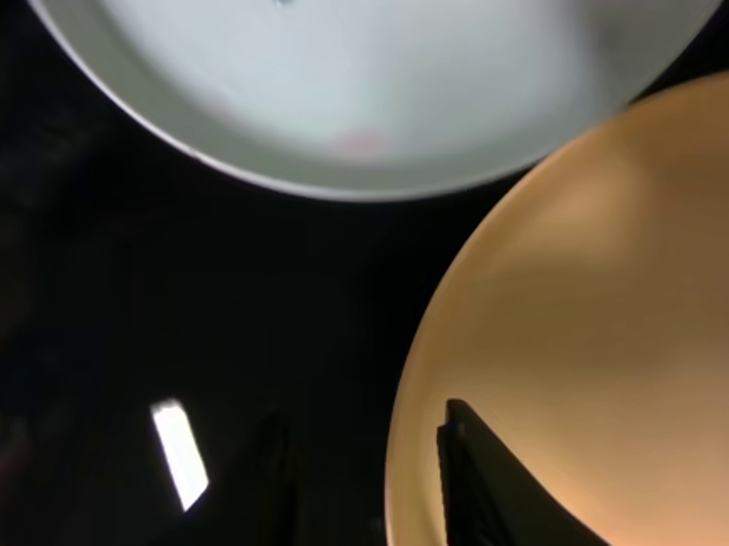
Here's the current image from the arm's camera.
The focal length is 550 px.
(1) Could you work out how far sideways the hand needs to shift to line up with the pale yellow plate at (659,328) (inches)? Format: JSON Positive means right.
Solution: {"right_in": 3.0}
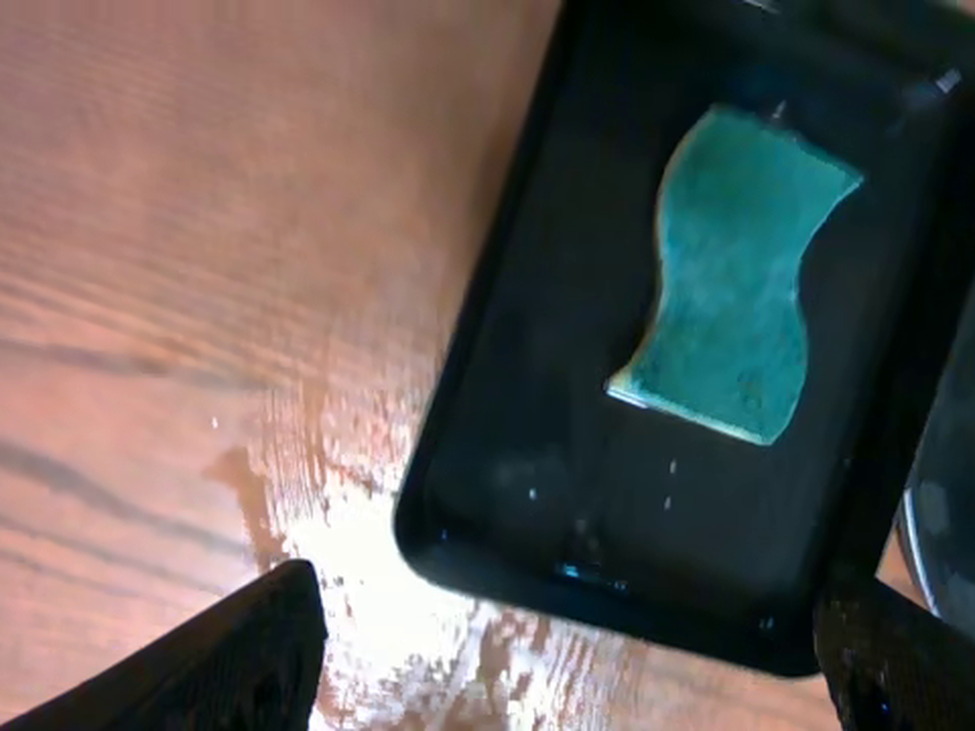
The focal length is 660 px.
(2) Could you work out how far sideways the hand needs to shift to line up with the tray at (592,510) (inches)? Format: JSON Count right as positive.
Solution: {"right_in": 0.4}
